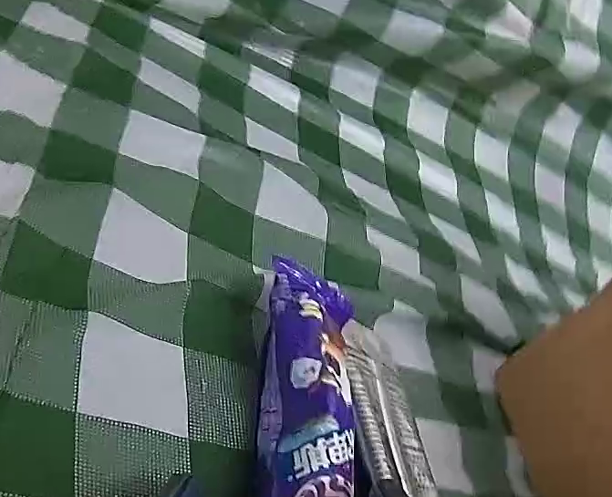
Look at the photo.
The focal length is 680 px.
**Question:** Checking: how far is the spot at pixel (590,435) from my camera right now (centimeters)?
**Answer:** 25.0 centimeters

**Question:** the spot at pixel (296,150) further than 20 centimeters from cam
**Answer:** Yes

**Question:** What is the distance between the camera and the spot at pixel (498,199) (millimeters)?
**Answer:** 464 millimeters

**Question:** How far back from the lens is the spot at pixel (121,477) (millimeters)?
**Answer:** 156 millimeters

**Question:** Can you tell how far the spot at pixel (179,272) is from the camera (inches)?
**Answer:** 8.8 inches

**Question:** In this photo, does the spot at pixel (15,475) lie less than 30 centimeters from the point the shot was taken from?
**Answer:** Yes

